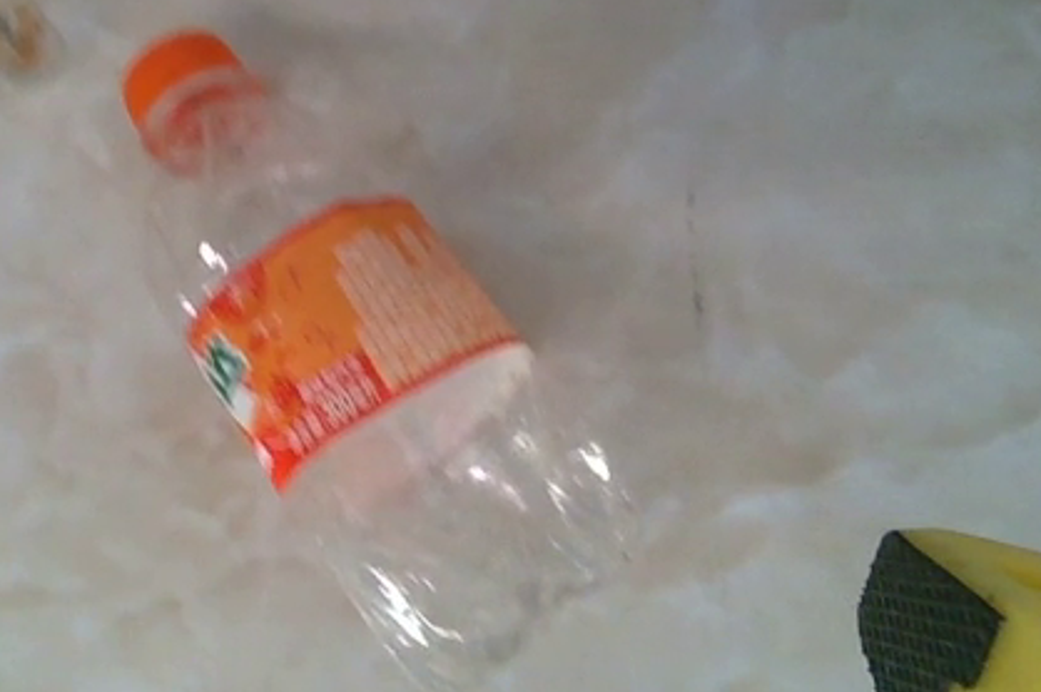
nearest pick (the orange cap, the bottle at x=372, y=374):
the bottle
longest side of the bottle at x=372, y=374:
0.157 m
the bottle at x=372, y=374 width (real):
0.054 m
